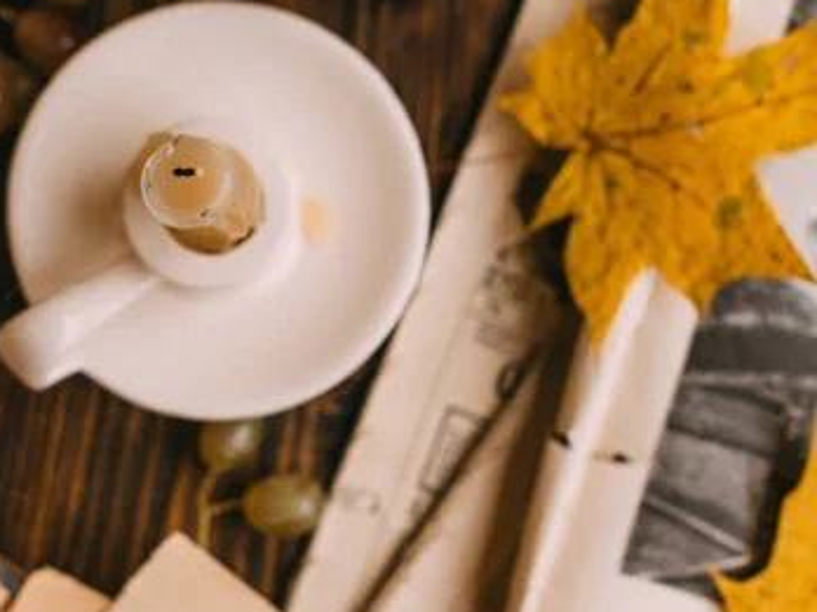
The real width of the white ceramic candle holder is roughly twelve centimetres.
